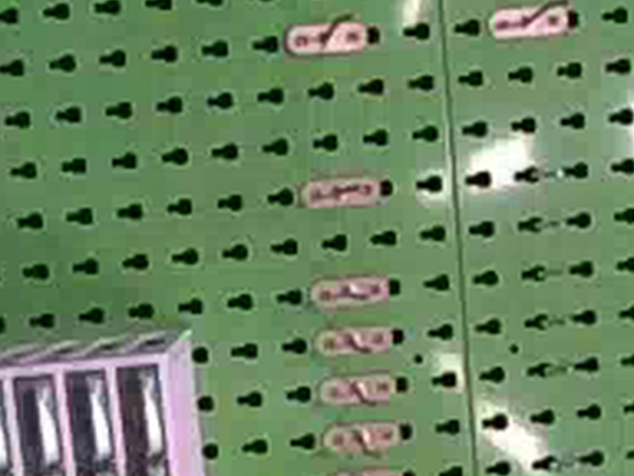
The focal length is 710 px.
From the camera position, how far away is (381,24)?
2.356 feet

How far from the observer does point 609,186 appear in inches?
28.86

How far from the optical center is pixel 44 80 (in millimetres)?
699

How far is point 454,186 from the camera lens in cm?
72.4

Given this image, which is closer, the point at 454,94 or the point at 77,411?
the point at 77,411

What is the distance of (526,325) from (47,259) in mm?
489

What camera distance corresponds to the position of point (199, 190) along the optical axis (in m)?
0.71

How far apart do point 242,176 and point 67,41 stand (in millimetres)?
214

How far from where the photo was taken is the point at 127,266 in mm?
713

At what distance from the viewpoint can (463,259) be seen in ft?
2.38

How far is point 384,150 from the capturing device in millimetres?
719

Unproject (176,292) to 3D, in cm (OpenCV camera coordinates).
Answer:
(-14.1, 5.5, 70.9)

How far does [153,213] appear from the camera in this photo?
707 mm

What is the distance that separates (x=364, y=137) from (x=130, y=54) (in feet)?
0.80

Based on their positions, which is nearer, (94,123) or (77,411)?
(77,411)

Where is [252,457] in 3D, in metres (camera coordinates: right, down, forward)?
(-0.066, 0.225, 0.714)

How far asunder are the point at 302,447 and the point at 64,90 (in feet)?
1.41

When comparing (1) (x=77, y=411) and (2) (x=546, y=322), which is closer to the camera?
(1) (x=77, y=411)

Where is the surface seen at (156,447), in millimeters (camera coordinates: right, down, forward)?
(-127, 167, 551)

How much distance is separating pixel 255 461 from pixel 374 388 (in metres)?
0.14

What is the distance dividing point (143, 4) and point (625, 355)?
59.9 centimetres
